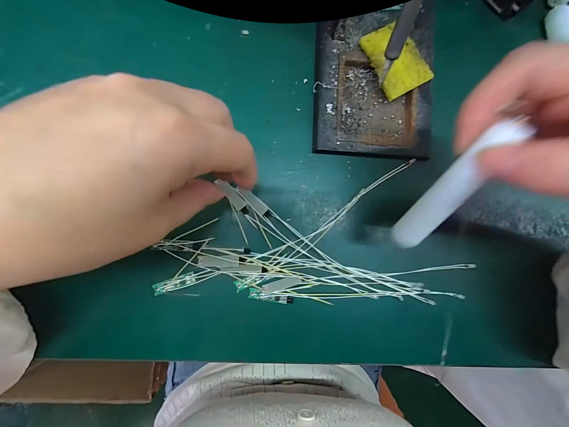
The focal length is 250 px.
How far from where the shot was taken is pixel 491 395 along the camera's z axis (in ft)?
1.324

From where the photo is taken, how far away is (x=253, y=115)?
212 mm

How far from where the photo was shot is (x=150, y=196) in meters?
0.093

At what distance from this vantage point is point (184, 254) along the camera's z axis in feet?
0.655

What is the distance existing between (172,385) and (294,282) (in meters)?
0.290

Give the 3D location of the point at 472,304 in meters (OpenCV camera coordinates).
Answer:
(0.167, 0.080, 0.225)

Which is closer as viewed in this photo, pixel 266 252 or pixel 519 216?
pixel 266 252

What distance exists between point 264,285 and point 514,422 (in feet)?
1.573

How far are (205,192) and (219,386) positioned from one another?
0.855ft

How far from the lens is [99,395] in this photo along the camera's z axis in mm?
523

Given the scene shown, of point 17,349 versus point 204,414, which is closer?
point 17,349

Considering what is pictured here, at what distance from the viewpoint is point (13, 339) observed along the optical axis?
5.57 inches

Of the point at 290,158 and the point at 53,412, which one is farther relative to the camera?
the point at 53,412

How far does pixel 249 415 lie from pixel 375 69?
30.7 centimetres

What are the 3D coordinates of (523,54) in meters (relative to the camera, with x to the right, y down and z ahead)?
(0.106, -0.070, 0.112)

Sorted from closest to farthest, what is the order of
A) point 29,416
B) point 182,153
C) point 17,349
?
point 182,153, point 17,349, point 29,416

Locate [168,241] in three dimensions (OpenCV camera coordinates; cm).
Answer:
(-9.1, 2.2, 19.9)

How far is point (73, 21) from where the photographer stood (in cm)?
19.8

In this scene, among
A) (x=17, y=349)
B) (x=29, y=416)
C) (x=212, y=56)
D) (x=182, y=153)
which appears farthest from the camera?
(x=29, y=416)

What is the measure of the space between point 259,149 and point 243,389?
25.8 centimetres

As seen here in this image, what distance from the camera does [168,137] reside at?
3.57 inches

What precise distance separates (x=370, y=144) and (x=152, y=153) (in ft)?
0.571

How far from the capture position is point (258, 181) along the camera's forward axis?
20.9cm
